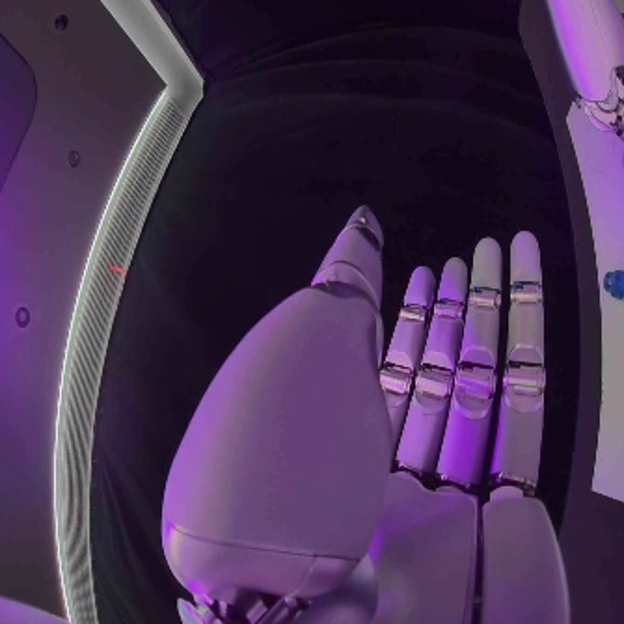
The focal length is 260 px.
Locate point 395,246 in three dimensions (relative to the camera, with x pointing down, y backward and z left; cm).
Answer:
(-12.4, -56.5, -19.4)

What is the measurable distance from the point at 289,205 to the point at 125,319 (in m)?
0.89

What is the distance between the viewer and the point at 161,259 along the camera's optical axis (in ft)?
3.24

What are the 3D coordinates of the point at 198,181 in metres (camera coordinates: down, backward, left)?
(-0.455, -1.014, 0.506)

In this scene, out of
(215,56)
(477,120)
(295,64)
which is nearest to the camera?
(477,120)

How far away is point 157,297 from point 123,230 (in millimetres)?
457

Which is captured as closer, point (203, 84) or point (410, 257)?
point (410, 257)

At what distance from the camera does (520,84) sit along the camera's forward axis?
0.52 meters

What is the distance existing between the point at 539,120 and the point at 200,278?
1165 mm

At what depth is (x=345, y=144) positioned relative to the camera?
71.2 centimetres

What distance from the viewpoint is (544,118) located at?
468 mm

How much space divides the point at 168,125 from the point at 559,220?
174.8 centimetres

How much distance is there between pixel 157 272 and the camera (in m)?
0.98

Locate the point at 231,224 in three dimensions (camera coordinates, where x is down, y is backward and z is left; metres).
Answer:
(-0.238, -0.830, 0.275)

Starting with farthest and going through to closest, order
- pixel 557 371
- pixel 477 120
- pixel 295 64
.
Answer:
1. pixel 295 64
2. pixel 477 120
3. pixel 557 371

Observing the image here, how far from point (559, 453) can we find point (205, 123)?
1706 mm

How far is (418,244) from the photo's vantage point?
21.37 inches

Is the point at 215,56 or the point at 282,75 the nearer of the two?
the point at 282,75

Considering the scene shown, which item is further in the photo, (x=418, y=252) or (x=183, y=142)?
(x=183, y=142)

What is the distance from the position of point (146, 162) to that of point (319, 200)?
108.5 cm

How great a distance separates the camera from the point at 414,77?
68.1cm

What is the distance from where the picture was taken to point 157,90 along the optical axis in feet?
3.66

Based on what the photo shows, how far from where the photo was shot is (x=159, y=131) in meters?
1.16
